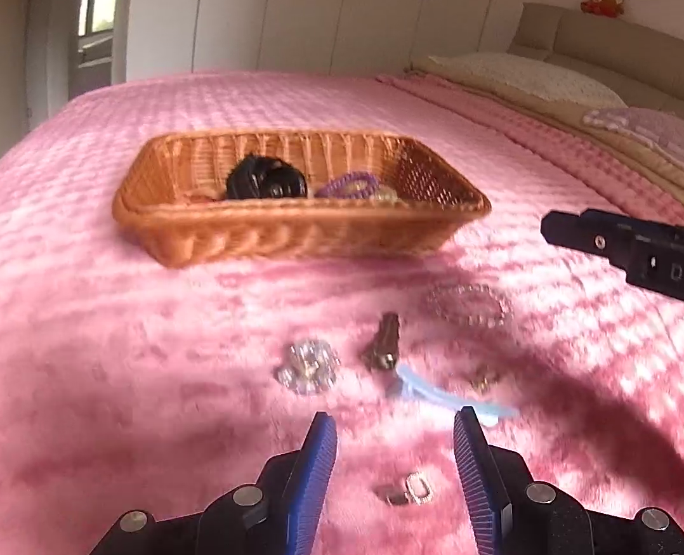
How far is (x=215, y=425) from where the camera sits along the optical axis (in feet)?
0.574

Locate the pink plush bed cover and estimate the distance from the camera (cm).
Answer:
(79, 387), 17.8 cm

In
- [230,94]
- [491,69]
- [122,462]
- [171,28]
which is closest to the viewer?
[122,462]

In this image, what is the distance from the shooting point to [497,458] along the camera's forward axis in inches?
3.24

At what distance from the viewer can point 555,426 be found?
193 mm

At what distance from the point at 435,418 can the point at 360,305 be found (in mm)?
98

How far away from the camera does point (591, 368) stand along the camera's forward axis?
0.776 ft

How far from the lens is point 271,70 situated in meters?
1.896

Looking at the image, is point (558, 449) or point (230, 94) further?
point (230, 94)

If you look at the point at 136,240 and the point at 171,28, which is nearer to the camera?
the point at 136,240

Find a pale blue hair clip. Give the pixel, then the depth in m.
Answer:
(447,397), 0.201 m

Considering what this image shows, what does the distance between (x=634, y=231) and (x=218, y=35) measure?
2.126 metres

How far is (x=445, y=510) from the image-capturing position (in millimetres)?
149

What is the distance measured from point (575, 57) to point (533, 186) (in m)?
1.357

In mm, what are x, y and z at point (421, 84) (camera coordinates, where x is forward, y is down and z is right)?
(1316, -732, 271)

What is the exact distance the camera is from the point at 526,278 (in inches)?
12.79

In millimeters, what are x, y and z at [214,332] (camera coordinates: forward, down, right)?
(228, 31, -78)

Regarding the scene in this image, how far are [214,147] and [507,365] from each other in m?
0.339

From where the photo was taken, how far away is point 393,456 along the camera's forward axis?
0.564 feet
